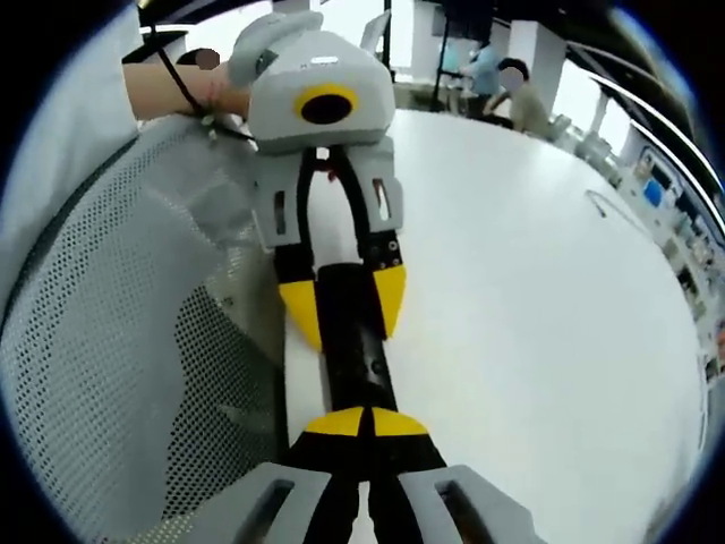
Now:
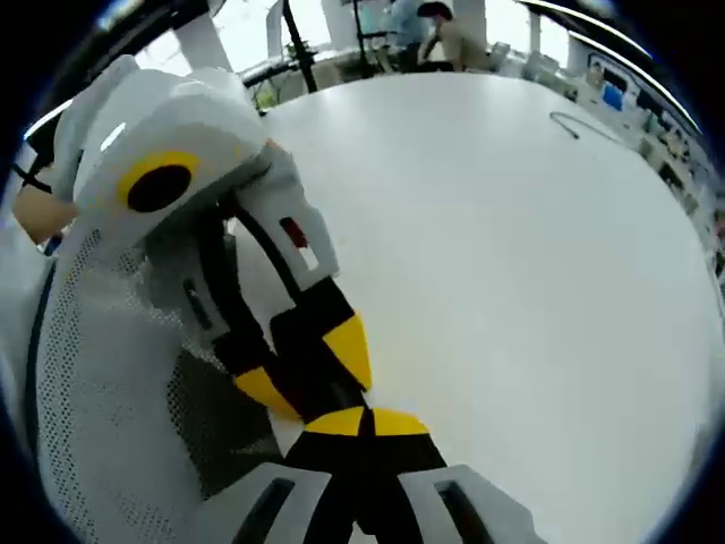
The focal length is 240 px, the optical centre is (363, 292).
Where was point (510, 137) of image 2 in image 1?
[543, 198]
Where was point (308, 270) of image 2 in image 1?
[381, 219]
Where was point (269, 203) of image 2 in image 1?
[369, 164]
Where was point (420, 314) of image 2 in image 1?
[439, 299]
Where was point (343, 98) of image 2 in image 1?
[410, 122]
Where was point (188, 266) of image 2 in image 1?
[287, 183]
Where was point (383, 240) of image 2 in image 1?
[422, 239]
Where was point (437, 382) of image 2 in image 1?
[441, 355]
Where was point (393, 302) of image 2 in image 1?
[420, 284]
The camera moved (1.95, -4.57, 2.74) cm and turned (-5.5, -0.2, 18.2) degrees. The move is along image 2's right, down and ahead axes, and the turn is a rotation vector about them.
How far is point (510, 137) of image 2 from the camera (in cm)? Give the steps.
Match in image 1: (543, 198)
Lens distortion: too large to triangulate
Estimated depth ≈ 25.1 cm
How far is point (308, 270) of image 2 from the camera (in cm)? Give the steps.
Match in image 1: (381, 219)
Lens distortion: small
With the camera's turn undone = (381, 219) rotated by (5.5, 0.2, -18.2) degrees = (354, 191)
Disparity in y = 191 - 270 = -79 px
Pixels from centre = 191 - 292 = -101 px
Depth = (focal length · move down - pixels from centre · move ahead) / disparity = (240 · (-4.57) - (-101) · 2.74) / (-79) = (-1096.8 - (-276.74)) / (-79) = -820.06 / (-79) = 10.4 cm
